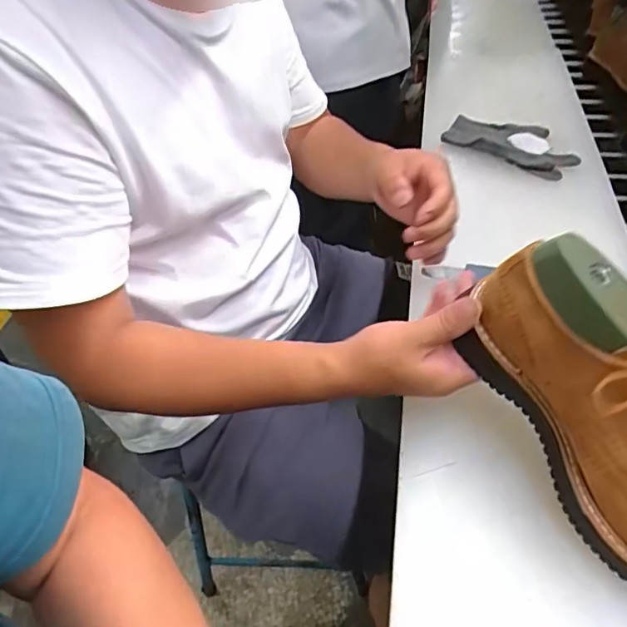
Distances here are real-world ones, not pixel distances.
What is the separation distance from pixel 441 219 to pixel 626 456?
0.827 ft

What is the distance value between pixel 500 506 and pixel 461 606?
7.6 cm

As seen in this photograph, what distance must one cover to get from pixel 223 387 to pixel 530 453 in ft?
0.823

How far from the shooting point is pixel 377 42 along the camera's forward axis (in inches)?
38.63

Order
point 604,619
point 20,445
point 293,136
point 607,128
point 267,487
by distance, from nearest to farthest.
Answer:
point 20,445, point 604,619, point 267,487, point 293,136, point 607,128

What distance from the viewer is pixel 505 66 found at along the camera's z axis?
3.425 feet

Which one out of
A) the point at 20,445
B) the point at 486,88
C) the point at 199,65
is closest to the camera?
the point at 20,445

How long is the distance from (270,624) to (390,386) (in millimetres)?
822

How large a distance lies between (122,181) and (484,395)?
1.127ft

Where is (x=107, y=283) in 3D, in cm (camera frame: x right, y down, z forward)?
(-16.9, -2.4, 44.4)

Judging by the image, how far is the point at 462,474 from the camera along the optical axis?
42.6 centimetres

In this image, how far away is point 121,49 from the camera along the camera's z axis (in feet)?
1.444

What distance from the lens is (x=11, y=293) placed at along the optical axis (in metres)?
0.412

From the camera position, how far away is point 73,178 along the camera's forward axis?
41.6 cm

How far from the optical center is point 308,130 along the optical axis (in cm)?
72.7

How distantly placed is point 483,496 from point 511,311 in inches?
5.77

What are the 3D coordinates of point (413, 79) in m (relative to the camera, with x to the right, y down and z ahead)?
(0.433, -1.011, 2.331)

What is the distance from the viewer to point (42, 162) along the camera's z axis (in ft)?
1.301

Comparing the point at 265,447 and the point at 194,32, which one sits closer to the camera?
the point at 194,32

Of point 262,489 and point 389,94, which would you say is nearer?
point 262,489

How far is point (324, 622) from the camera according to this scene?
3.395ft

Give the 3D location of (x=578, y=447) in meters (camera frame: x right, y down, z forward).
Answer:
(0.180, 0.091, 0.366)

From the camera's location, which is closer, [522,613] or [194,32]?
[522,613]
